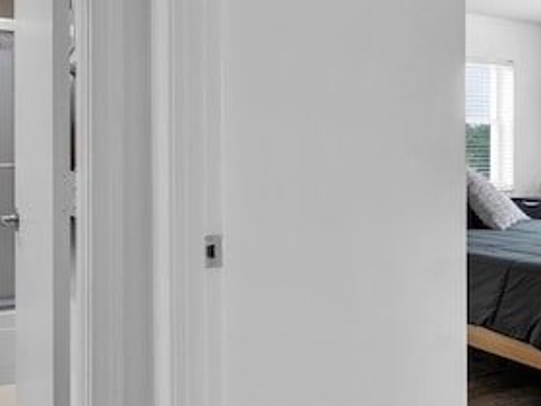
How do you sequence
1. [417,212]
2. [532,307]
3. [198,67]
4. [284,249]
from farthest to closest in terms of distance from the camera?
[532,307]
[417,212]
[284,249]
[198,67]

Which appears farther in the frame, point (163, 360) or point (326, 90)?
point (326, 90)

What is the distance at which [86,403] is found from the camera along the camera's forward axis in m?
1.08

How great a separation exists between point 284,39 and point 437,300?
0.81m

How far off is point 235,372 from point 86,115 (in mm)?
629

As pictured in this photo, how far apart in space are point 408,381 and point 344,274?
355 mm

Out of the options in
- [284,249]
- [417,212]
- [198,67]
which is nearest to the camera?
[198,67]

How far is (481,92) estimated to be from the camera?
18.0 ft

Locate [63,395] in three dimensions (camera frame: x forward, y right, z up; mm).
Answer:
(1166, -458, -417)

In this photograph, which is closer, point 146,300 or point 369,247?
point 146,300

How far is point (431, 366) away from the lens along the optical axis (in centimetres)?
155

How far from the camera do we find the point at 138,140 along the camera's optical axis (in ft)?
3.64

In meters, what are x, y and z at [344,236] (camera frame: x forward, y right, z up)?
(1.36, 0.16, -0.07)

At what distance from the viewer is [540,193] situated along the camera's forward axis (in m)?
5.80

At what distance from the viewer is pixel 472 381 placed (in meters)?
2.92

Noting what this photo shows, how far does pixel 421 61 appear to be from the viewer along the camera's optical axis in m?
1.48

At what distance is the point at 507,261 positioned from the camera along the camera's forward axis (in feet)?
8.78

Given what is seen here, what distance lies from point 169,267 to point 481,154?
4.95 meters

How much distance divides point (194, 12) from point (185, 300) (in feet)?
1.88

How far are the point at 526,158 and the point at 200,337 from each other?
5.32 meters

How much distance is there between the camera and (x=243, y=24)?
117 cm

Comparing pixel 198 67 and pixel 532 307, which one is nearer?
pixel 198 67

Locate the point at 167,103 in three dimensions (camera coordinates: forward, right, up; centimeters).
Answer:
(106, -21, 20)
